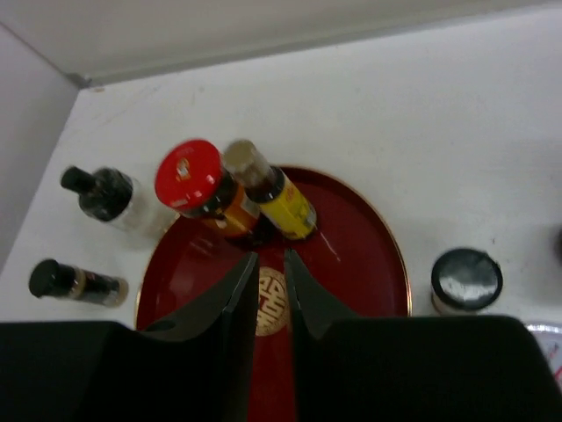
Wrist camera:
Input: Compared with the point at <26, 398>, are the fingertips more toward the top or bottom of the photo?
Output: top
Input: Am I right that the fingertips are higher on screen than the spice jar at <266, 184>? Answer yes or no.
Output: no
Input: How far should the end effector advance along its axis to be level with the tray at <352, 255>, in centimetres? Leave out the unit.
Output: 11.2
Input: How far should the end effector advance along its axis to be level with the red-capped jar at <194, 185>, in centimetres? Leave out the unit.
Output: 11.8
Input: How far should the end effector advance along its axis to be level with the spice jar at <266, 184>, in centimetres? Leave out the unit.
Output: 11.4
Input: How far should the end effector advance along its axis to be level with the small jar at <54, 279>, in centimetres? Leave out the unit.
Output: 9.8
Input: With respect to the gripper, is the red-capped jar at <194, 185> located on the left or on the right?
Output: left
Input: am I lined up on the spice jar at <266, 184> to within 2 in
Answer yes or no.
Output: no
